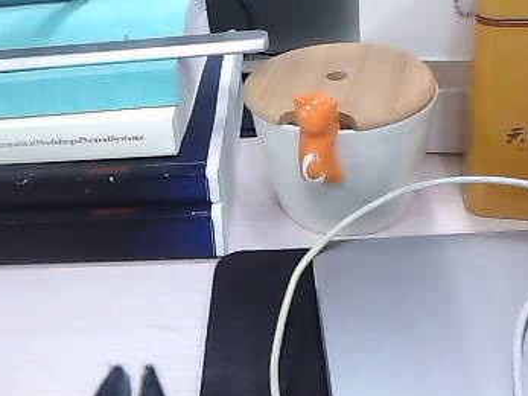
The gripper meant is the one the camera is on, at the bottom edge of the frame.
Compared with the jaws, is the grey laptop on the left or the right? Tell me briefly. Right, I think.
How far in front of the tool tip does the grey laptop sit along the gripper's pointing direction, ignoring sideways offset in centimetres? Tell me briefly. About 15.3 centimeters.
